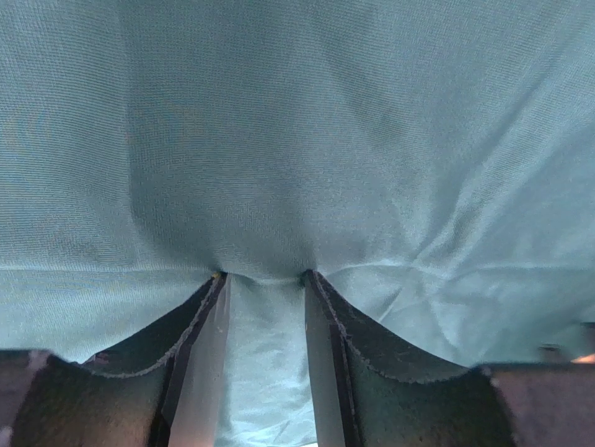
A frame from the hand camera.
1. From where the camera sits, does the napkin located at 238,140 lie nearer than the spot at 431,239?
(A) Yes (B) No
(A) Yes
2. Is the spot at 206,146 nearer to the camera than the spot at 383,200, or the other way round?
(A) the spot at 383,200 (B) the spot at 206,146
(B) the spot at 206,146
3. The spot at 353,239 or the spot at 483,85, farther from camera?
(A) the spot at 353,239 (B) the spot at 483,85
(A) the spot at 353,239
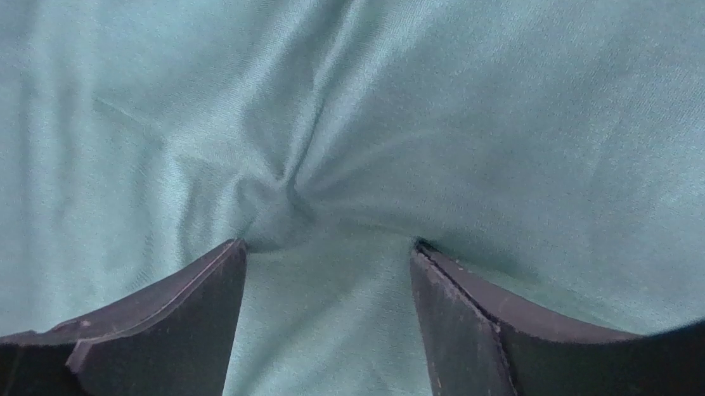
4. From where the camera sits, does the spot at 452,319 lie nearer than the napkin located at 520,109?
(A) No (B) Yes
(B) Yes
5. The spot at 492,363 or the spot at 533,162, farther from camera?
(A) the spot at 533,162 (B) the spot at 492,363
(A) the spot at 533,162
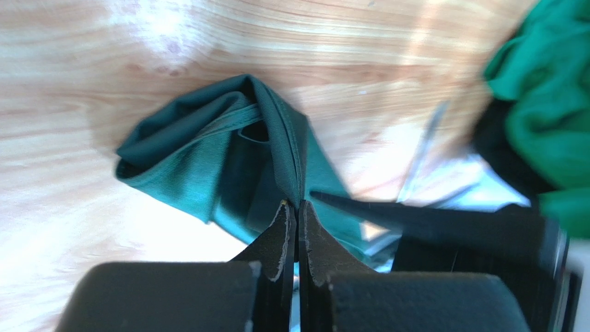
6. From where the camera sits, does the spot at 286,199 lie nearer than the spot at 223,154?
(A) Yes (B) No
(A) Yes
7. The spot at 548,114 or the napkin located at 208,159, farther from camera?
(A) the napkin located at 208,159 (B) the spot at 548,114
(B) the spot at 548,114
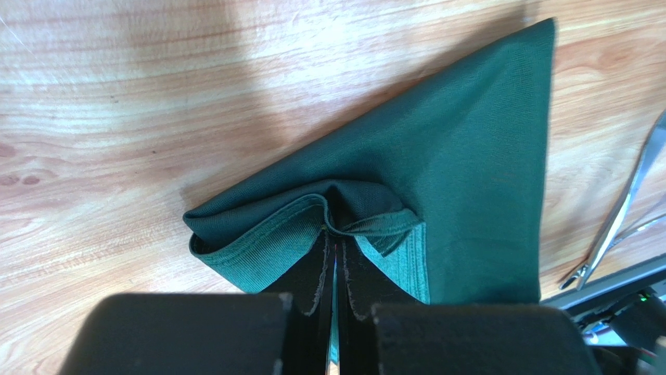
8. From where the camera sits, does the napkin located at 469,180 lie nearer than the slim silver utensils located at 622,211?
(A) No (B) Yes
(B) Yes
9. The spot at 437,196 or the spot at 104,107, farther from camera?
(A) the spot at 437,196 (B) the spot at 104,107
(A) the spot at 437,196
